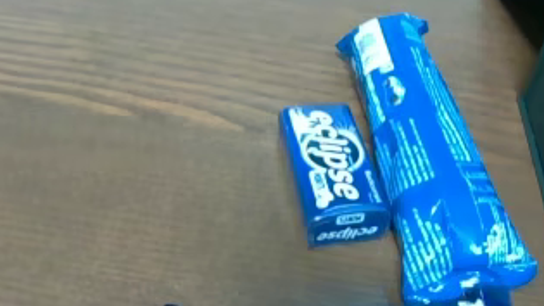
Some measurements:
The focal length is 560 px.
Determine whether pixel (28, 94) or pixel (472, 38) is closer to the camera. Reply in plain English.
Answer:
Pixel (28, 94) and pixel (472, 38) differ in depth, and the closer of them is pixel (28, 94).
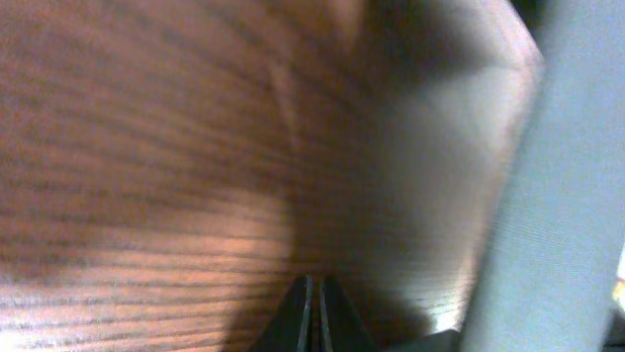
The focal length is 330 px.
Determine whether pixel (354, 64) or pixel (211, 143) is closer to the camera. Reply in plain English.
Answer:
Pixel (354, 64) and pixel (211, 143) differ in depth, and the closer of them is pixel (211, 143).
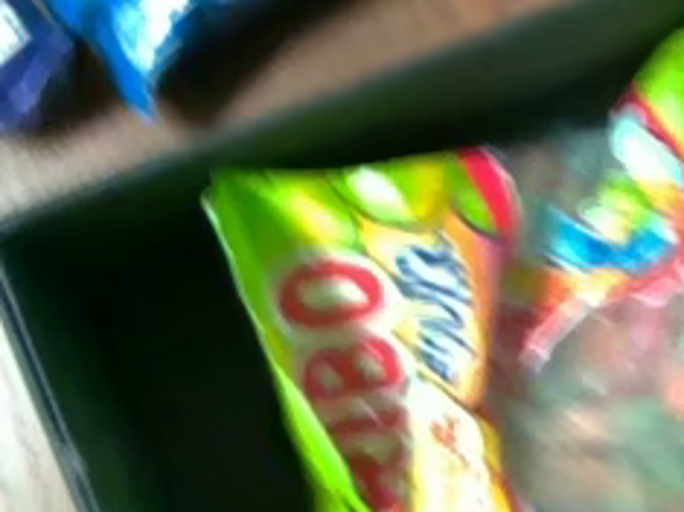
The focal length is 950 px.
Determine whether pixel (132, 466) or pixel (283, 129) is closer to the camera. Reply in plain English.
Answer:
Pixel (132, 466) and pixel (283, 129) differ in depth, and the closer of them is pixel (283, 129).
